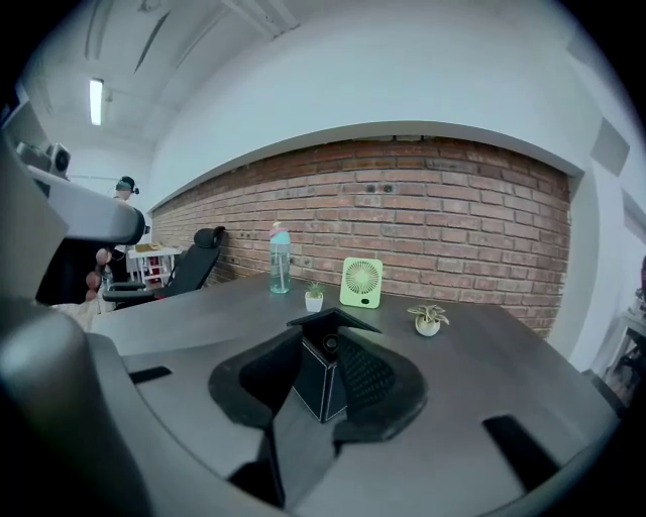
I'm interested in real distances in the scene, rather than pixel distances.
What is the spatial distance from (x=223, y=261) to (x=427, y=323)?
1.301m

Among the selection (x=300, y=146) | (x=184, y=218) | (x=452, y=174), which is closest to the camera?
(x=452, y=174)

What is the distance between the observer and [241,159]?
30.60 inches

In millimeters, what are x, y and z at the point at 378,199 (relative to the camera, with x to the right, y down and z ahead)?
(240, -240, 610)

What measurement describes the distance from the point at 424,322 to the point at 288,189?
0.830m

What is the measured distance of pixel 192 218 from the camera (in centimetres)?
130.9

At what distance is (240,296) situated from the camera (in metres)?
0.525

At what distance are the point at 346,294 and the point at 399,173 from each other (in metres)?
0.542

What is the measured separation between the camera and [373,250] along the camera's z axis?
0.639 metres

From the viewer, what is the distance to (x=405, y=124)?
0.427 metres

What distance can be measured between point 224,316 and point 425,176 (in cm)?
88.3

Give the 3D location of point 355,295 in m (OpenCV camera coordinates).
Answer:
(0.116, 0.138, 0.508)

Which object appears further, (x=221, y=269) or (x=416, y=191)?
(x=221, y=269)

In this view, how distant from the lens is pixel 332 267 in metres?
0.723

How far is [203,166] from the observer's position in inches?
36.76

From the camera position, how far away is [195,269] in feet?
2.755

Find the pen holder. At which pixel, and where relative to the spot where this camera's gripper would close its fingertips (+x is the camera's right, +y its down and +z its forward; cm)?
(321, 382), offset (0.6, 7.8, 2.5)

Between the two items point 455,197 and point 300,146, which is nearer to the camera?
point 455,197
